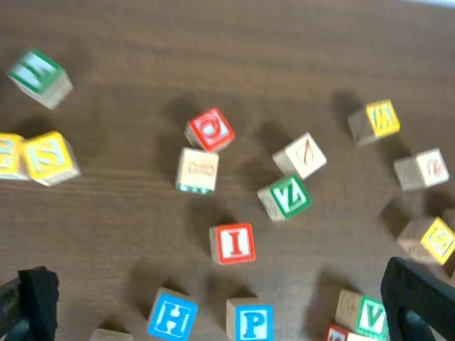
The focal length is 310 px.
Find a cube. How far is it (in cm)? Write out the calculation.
Position in the image: (40, 78)
Endpoints: (28, 94), (55, 62)
Size in the image = √((55 - 28)² + (94 - 62)²) = 42 px
True size ≈ 3.4 cm
Distance from the camera = focal length × true size / size in the image = 310 × 3.4 / 42 = 25.1 cm
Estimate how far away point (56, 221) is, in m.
0.26
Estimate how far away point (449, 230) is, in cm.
31.4
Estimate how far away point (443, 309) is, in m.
0.06
